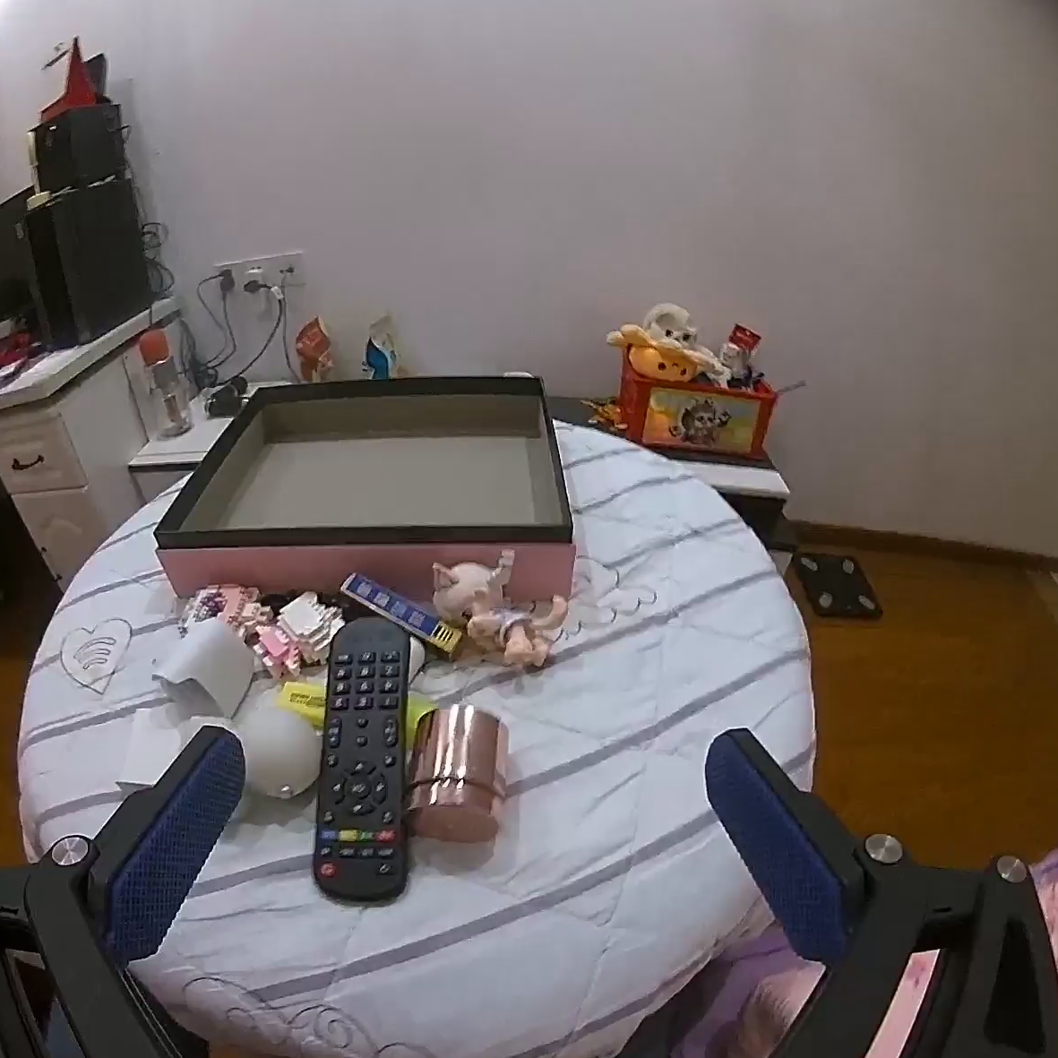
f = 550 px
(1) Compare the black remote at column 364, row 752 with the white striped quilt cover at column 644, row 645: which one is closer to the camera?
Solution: The black remote.
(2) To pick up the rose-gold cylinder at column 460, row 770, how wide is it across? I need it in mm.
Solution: 41 millimetres.
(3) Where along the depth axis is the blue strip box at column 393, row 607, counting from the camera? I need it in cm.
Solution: 32 centimetres.
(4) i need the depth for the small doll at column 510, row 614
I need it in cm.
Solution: 31 centimetres.
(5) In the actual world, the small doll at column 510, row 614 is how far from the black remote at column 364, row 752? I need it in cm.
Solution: 11 centimetres.
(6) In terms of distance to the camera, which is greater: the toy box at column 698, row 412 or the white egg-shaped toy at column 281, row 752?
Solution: The toy box.
